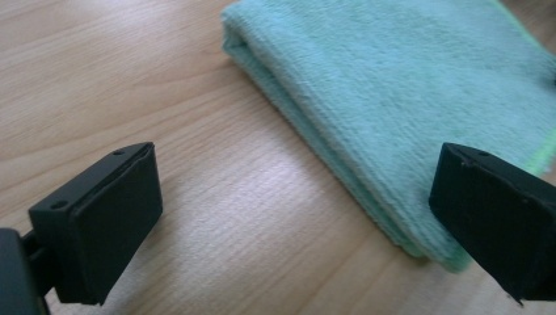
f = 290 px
Quick sanity check: the point at [540, 105] more than 25 centimetres out from the camera? -> Nope.
At what distance from the camera does the point at [32, 131] appear? -> 10.6 centimetres.
Tell me if the point at [32, 58] is beyond 30 centimetres from the camera. -> Nope.
Find the distance between the point at [19, 147] and the camera. -> 10.3 centimetres.
Need depth of the point at [328, 204] from the camera. -> 10.5 centimetres.
How far into the scene is the point at [210, 85], counting from the camera? -> 12.2 centimetres.
Let me check the distance from the point at [540, 105] to the point at [310, 133]. -> 8.5 centimetres.
